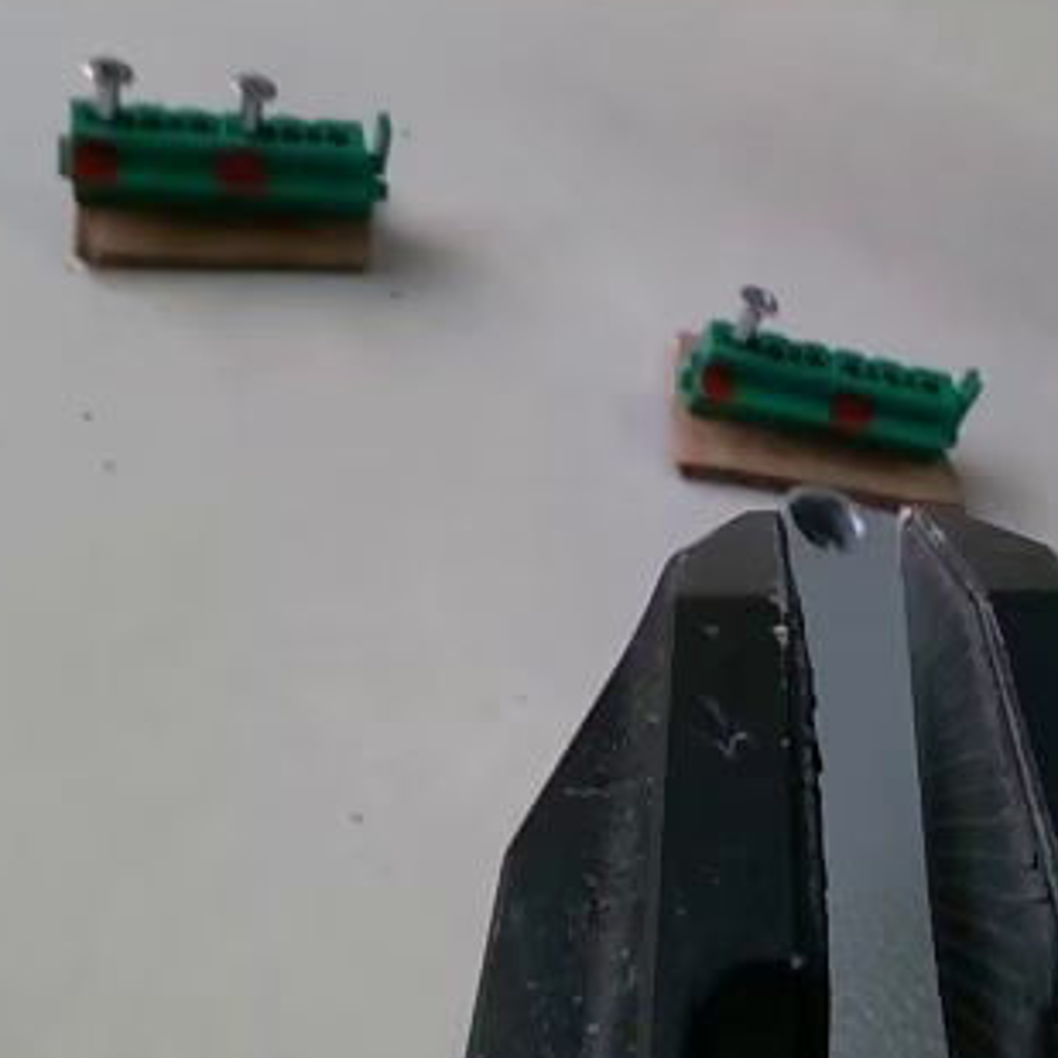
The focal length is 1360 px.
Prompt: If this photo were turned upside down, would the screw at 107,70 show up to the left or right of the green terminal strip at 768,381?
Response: Right

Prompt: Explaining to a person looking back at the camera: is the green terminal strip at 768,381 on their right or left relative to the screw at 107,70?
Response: Left

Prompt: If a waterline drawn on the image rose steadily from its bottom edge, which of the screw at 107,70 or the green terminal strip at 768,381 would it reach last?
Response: The screw

